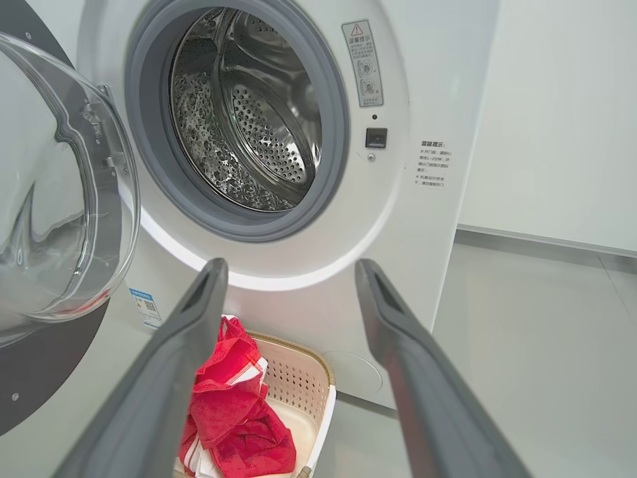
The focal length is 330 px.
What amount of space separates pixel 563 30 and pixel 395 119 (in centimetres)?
65.0

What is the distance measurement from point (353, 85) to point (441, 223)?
0.548 feet

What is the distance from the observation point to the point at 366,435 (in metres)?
0.504

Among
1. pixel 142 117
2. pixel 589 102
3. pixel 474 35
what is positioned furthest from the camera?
pixel 589 102

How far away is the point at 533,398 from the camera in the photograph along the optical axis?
0.565 meters

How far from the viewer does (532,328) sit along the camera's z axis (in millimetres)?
713

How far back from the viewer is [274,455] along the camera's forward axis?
0.425 m

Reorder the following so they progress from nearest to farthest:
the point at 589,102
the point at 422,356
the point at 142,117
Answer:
the point at 422,356 < the point at 142,117 < the point at 589,102

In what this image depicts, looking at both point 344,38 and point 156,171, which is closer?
point 344,38

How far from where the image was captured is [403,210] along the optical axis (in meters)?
0.363

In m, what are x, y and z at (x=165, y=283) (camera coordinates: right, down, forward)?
(-0.279, 0.080, 0.557)

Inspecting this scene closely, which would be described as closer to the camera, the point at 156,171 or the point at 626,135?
the point at 156,171

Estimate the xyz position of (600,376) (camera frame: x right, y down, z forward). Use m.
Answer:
(0.509, 0.248, 0.606)

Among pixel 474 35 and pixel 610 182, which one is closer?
pixel 474 35

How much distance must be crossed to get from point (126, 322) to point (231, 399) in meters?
0.496

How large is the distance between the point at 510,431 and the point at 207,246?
56.1 cm

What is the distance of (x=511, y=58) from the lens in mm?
774

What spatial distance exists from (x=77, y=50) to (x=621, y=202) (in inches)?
43.00

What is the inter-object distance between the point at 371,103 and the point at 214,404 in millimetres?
379

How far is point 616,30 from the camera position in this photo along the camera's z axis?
695 millimetres

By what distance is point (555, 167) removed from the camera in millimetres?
826

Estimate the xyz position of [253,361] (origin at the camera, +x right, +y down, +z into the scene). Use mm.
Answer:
(-86, 162, 412)

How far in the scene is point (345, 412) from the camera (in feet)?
1.766
